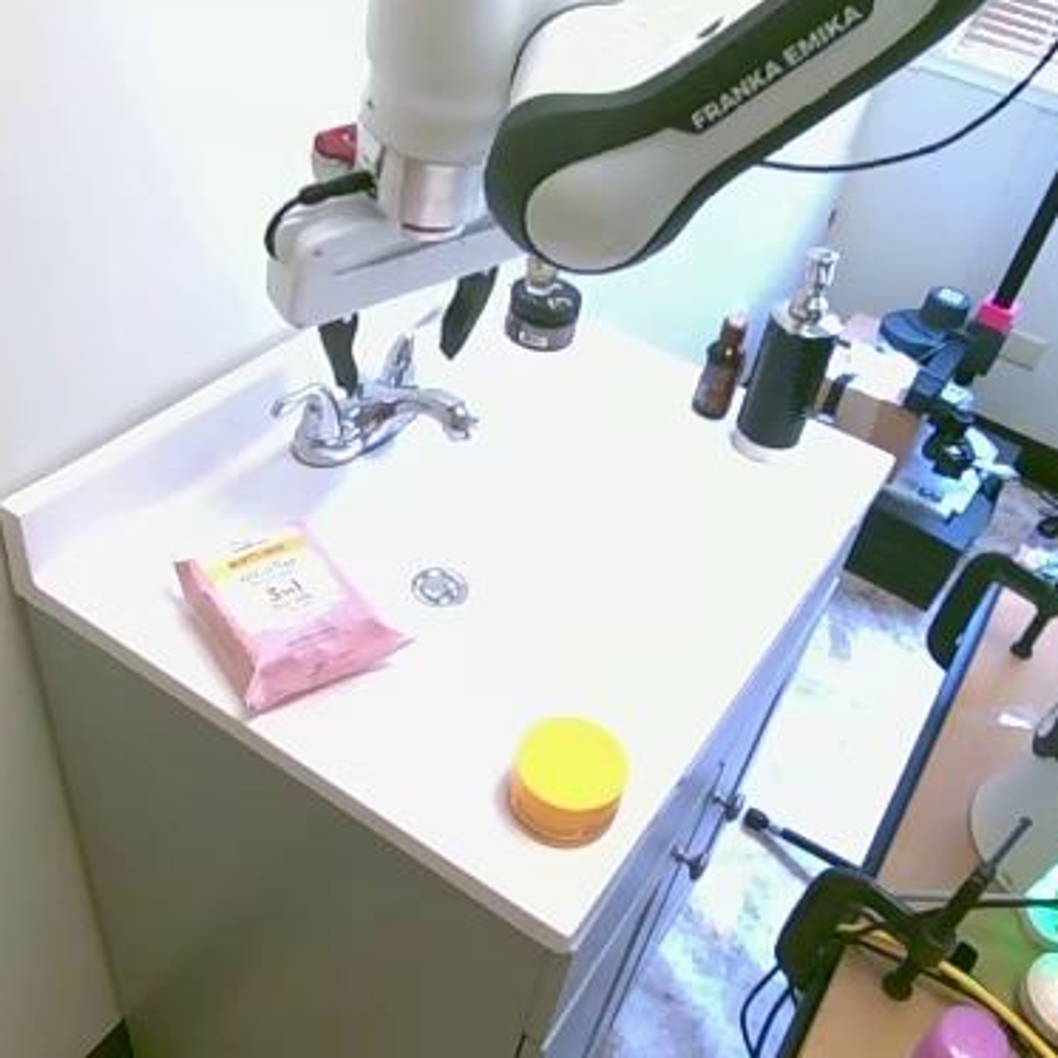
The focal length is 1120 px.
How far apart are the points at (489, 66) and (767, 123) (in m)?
0.158
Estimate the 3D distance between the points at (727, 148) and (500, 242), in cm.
25.7
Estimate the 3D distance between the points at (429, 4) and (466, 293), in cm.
25.2
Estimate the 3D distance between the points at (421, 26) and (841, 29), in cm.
20.9
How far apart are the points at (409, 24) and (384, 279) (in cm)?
17.9
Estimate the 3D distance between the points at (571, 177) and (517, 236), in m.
0.047
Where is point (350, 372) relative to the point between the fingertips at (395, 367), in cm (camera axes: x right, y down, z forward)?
-2.7, 1.2, -4.7
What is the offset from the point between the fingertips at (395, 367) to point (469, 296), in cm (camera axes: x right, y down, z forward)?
5.6, -4.3, -4.2
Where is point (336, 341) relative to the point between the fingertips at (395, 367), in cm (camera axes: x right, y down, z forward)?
-3.2, -0.4, -7.7
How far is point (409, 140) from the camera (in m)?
0.621
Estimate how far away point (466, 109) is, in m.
0.602
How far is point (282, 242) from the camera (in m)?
0.661
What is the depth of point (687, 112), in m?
0.506
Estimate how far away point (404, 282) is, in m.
0.730
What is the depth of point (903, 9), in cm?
47.3
